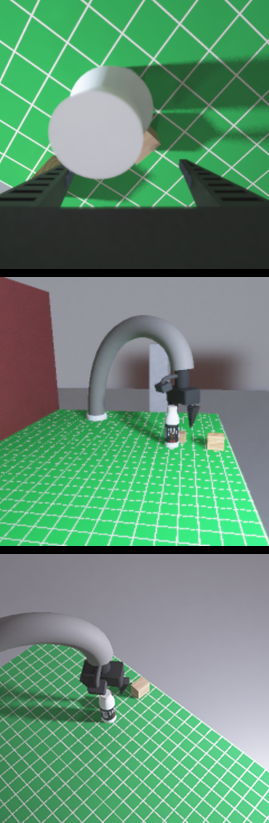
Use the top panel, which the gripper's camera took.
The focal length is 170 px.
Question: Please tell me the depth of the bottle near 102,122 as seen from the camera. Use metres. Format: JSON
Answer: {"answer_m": 0.052}

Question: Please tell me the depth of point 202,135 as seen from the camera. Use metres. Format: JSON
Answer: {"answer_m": 0.194}

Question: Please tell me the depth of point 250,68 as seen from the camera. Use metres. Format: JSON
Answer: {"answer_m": 0.168}

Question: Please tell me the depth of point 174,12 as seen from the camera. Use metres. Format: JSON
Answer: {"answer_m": 0.149}

